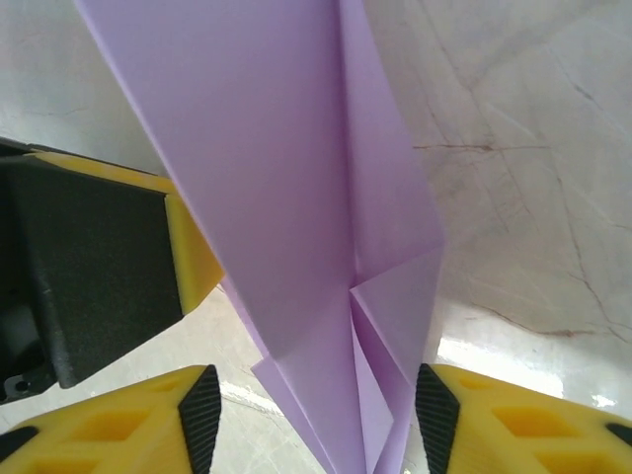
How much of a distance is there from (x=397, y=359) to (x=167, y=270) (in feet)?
0.244

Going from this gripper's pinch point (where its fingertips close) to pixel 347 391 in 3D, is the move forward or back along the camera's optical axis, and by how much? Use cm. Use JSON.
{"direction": "forward", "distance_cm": 4.0}

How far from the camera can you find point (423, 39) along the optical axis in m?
0.103

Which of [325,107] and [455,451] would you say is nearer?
[455,451]

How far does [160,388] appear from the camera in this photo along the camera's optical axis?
7.8 cm

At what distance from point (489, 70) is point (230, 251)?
86 mm

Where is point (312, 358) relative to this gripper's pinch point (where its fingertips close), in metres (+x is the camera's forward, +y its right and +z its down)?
(0.033, -0.001, 0.004)

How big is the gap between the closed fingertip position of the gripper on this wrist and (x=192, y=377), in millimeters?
29

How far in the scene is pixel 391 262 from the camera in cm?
11.7

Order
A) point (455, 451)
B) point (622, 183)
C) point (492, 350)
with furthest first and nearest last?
point (492, 350) → point (622, 183) → point (455, 451)

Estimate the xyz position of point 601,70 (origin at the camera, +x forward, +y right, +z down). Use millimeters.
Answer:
(88, 67, -38)

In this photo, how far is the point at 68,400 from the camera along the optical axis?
23.5cm

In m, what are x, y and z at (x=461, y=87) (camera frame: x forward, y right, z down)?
(0.102, 0.040, -0.040)

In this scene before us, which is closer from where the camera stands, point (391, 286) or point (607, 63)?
point (607, 63)

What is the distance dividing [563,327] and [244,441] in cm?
13.6

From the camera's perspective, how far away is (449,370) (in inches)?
3.28

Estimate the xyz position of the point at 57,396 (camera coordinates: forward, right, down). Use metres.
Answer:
(0.239, -0.158, 0.099)

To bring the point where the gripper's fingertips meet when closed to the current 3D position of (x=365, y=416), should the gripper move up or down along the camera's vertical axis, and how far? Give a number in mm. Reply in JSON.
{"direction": "down", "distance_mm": 25}

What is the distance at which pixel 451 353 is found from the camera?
0.119 m

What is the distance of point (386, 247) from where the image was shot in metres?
0.116

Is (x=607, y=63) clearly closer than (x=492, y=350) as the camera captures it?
Yes

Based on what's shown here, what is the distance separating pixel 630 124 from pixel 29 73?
234 millimetres

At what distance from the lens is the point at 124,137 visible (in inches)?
6.42

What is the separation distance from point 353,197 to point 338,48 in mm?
42

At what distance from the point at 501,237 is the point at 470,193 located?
0.015 meters

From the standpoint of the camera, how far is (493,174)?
0.103 meters

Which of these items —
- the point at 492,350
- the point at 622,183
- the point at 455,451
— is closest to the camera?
the point at 455,451
